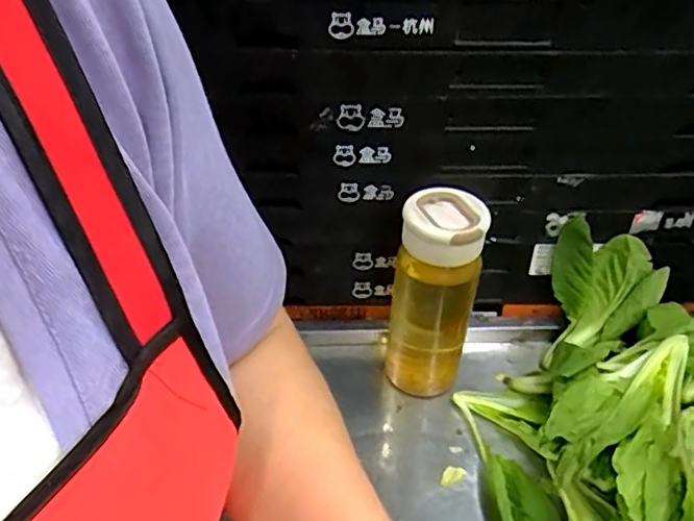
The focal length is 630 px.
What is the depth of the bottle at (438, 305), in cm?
56.8
